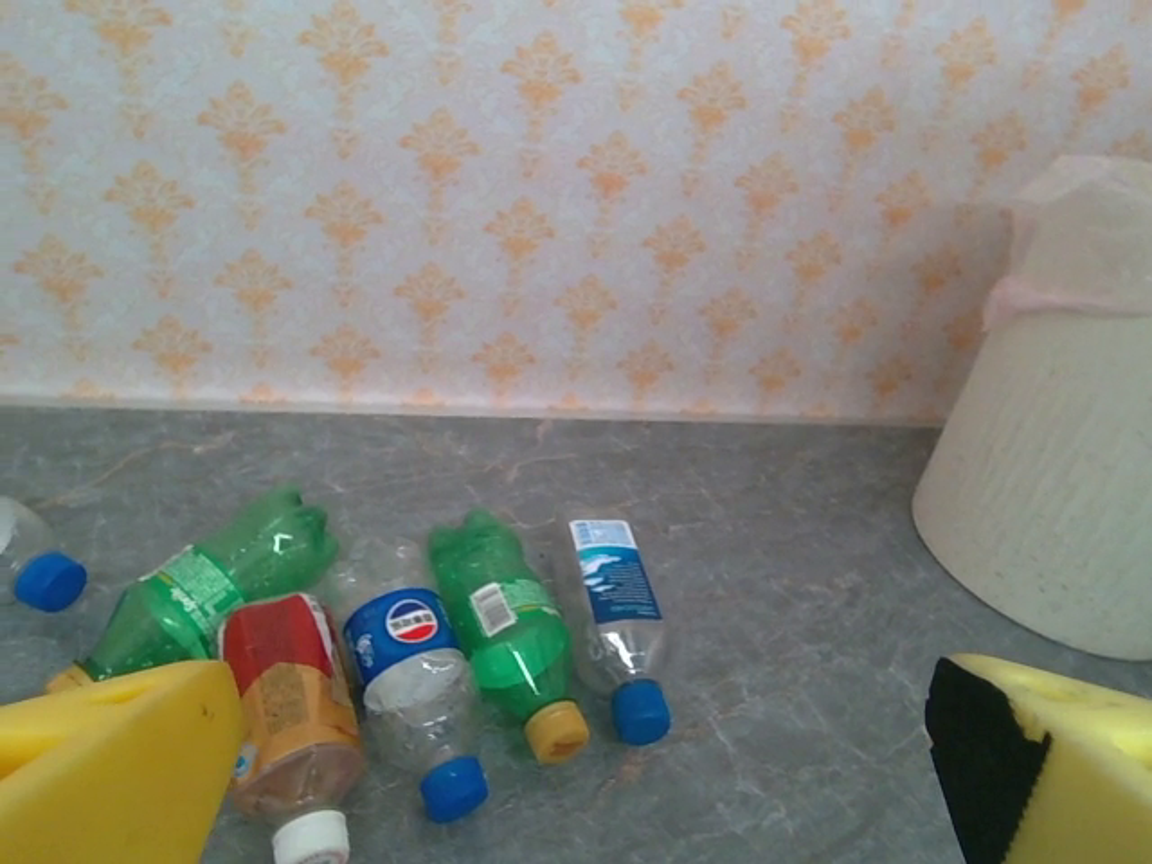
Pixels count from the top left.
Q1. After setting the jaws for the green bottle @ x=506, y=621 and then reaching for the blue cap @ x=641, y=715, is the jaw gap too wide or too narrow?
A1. Too wide.

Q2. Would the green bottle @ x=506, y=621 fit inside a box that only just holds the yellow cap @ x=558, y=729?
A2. No.

